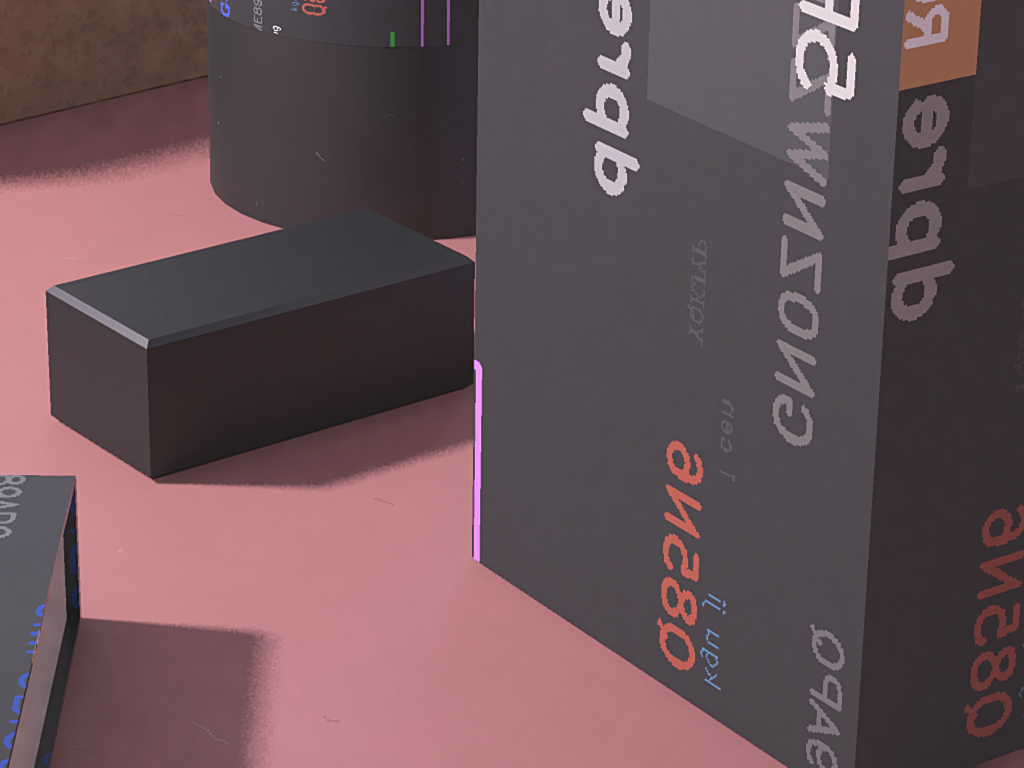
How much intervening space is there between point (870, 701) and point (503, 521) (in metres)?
0.084

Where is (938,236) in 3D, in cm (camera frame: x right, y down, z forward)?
(5.5, -1.9, 42.3)

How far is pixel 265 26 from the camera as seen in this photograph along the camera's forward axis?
64.3 centimetres

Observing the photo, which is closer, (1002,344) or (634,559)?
(1002,344)

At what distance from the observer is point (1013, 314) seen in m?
0.436

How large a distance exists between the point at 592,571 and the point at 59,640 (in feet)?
0.261

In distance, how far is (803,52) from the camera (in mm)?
424

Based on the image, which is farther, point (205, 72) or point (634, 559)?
point (205, 72)

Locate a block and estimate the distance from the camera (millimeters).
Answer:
(259, 340), 550 millimeters

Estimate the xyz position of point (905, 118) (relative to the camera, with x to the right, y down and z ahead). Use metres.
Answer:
(0.049, -0.033, 0.412)

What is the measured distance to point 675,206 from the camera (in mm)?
454

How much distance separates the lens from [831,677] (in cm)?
44.8

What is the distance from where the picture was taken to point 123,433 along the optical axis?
549 mm

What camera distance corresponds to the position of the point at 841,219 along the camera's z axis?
42.5cm

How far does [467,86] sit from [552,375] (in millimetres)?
163

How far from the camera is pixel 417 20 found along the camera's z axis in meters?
0.633

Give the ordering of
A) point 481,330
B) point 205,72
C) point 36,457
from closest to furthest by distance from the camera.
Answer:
point 481,330, point 36,457, point 205,72

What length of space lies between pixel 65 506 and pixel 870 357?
0.412ft
